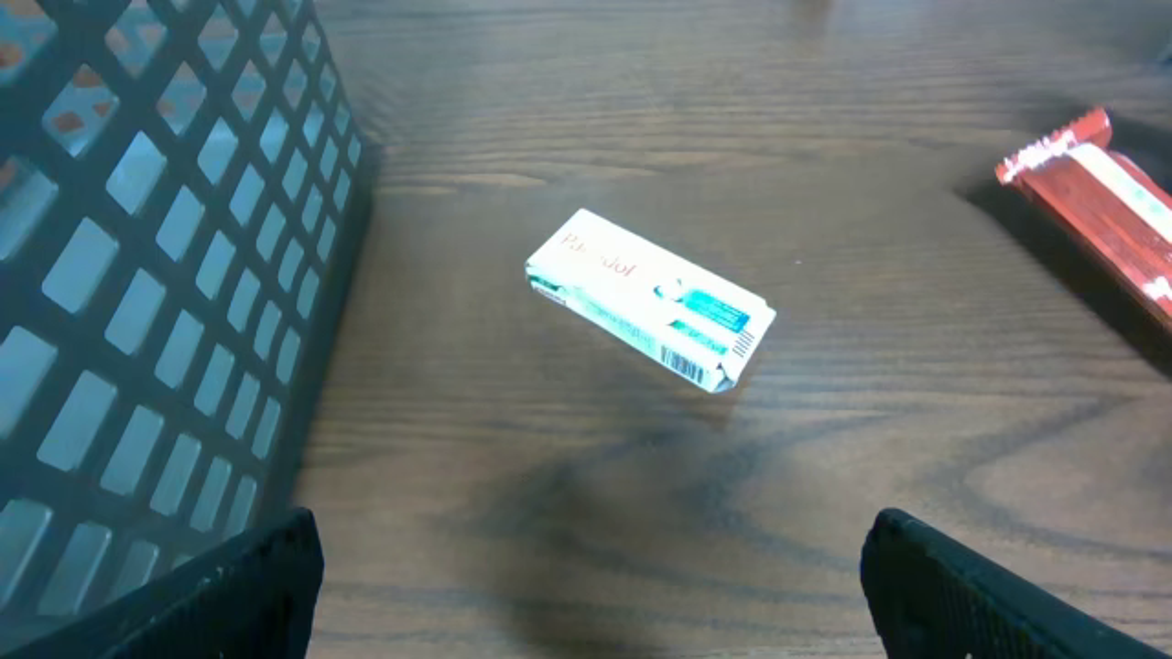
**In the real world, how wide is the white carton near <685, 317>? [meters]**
About 0.053 meters

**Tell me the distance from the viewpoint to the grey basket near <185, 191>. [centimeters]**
About 20.3 centimeters

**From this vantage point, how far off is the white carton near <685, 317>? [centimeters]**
About 30.1 centimeters

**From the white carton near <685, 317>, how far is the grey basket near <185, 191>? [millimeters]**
About 215 millimeters

